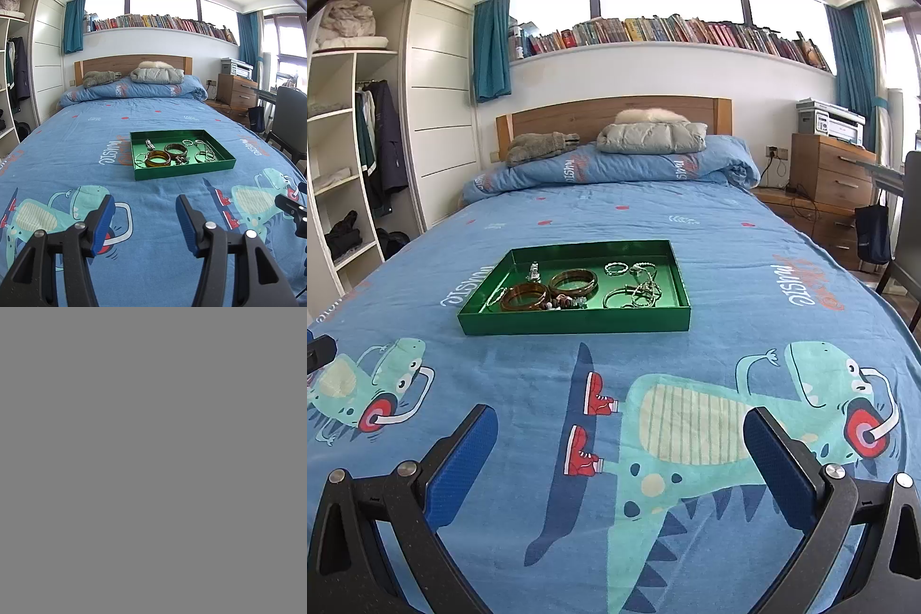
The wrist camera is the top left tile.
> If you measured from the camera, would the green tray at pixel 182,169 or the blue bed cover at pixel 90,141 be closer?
the green tray
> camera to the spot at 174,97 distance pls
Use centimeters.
141.9 centimeters
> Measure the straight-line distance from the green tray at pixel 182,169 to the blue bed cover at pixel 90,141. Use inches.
14.6 inches
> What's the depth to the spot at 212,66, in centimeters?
172.2 centimeters
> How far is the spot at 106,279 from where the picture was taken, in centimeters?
15.5 centimeters
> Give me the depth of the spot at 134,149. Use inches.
18.6 inches
